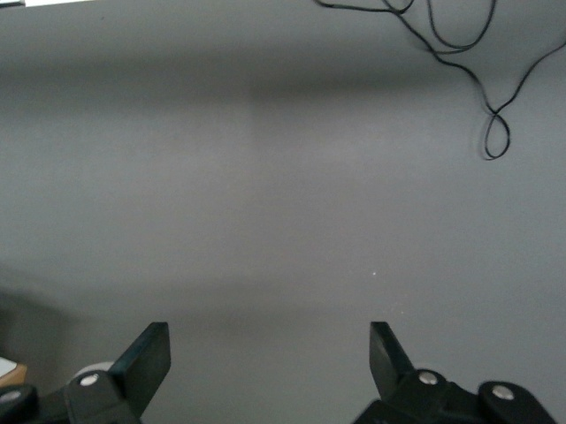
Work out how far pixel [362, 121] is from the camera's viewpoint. Its depth is about 0.574 m.
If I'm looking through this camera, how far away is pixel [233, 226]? Its depth is about 0.610 m.
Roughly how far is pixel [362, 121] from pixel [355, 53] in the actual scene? Around 0.112 m, point to point.
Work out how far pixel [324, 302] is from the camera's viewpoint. Close to 0.612 m.
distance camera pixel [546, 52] It's 0.542 m away.
